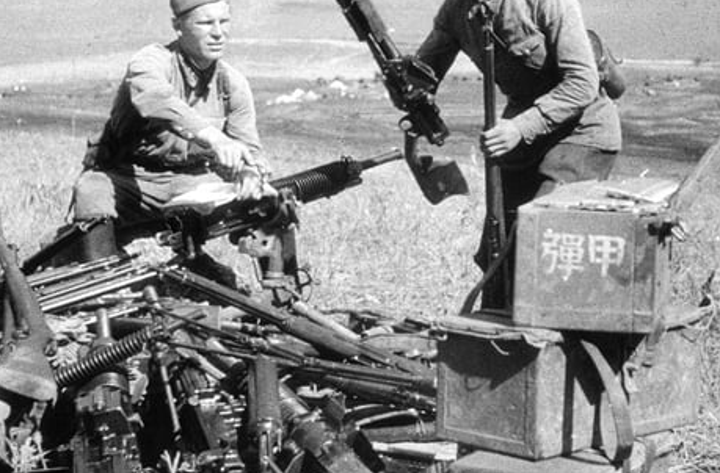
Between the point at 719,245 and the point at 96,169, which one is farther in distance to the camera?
the point at 719,245

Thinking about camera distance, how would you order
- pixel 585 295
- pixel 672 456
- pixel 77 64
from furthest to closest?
pixel 77 64, pixel 672 456, pixel 585 295

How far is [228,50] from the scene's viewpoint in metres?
20.7

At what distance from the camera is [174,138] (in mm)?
7286

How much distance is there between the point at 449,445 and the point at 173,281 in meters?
1.66

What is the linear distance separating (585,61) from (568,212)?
6.11ft

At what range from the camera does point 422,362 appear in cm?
608

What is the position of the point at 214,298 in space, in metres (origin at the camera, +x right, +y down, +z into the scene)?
(-0.62, 0.26, 6.26)

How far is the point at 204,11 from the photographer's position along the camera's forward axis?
6.94 m

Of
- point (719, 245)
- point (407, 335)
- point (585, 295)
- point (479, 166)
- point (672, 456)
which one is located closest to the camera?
point (585, 295)

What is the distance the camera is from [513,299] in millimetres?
4561

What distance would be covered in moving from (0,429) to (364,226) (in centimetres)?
462

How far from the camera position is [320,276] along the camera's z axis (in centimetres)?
841

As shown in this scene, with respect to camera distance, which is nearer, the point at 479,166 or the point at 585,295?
the point at 585,295

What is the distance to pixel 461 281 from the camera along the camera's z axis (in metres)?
8.16

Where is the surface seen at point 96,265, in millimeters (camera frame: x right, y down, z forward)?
(-1154, 126, 6504)

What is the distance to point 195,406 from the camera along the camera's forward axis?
5.41 m

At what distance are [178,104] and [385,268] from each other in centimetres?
209

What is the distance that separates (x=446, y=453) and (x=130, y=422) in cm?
113

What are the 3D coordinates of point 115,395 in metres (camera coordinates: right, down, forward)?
(-0.87, 0.57, 5.32)

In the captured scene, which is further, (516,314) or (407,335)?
(407,335)

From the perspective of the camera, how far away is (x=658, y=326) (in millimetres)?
4577

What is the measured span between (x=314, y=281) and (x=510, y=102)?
180cm
